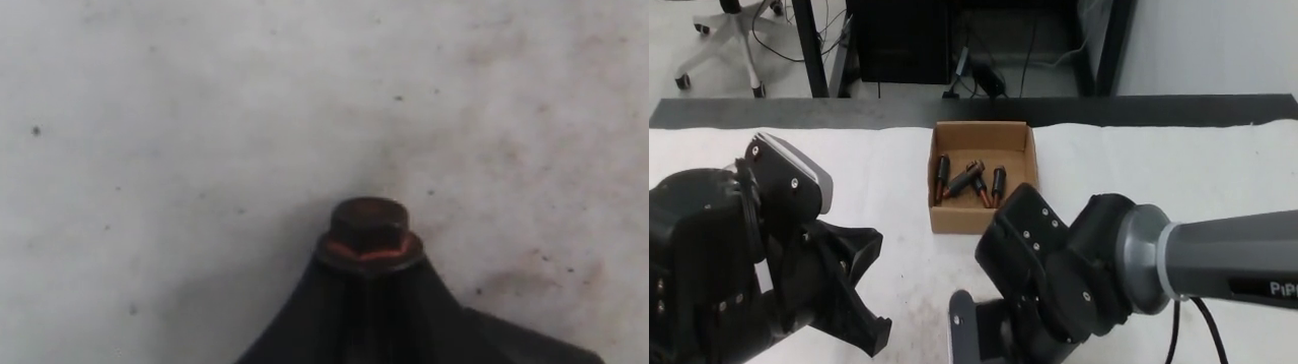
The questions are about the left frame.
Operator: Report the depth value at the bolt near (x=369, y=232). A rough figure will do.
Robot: It's roughly 4 in from the lens.
